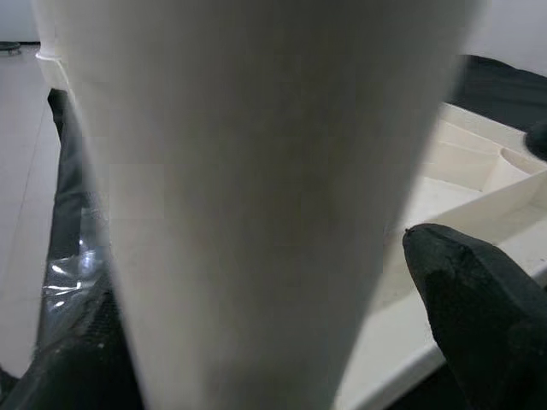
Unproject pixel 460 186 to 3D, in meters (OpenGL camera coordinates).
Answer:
(0.159, 0.019, -0.307)

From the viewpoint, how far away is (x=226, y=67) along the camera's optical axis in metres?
0.048

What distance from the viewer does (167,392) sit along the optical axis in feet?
0.216

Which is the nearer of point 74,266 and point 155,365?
point 155,365

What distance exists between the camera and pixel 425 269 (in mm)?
86

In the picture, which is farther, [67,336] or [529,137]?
[529,137]

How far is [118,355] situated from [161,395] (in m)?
0.012

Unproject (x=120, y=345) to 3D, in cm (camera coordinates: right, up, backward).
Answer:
(-2.9, -2.5, -6.4)

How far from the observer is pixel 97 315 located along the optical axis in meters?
0.065

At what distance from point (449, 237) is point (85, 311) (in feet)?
0.259

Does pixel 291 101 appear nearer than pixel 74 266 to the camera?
Yes

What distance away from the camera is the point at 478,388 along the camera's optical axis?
0.225ft

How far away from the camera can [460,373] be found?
74mm

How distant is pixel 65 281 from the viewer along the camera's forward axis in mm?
168

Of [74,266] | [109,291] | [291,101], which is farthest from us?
[74,266]

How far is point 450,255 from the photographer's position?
0.252ft

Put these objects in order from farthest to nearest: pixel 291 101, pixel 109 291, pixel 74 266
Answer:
pixel 74 266 → pixel 109 291 → pixel 291 101

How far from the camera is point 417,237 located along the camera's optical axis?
0.091 meters

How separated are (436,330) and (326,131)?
57mm

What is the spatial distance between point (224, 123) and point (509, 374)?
0.063 metres

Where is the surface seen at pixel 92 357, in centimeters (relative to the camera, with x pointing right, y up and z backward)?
(-3.2, -2.6, -6.0)

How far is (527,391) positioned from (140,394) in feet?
0.228

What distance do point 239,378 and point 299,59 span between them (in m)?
0.054
